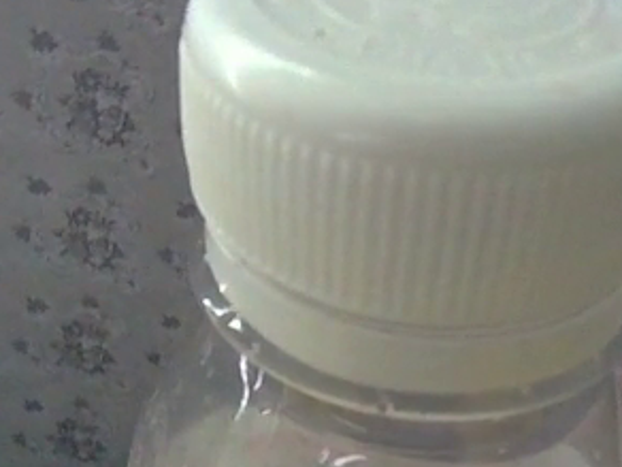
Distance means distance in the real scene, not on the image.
point [39, 244] distance from point [79, 412]: 143 mm
point [84, 77] distance from viewpoint: 470 mm
closest between point [128, 440] and point [39, 244]: point [39, 244]
depth to point [47, 412]: 590 mm
estimated depth of point [73, 408]: 592 mm
real distance point [47, 412] to point [84, 77]: 250 mm
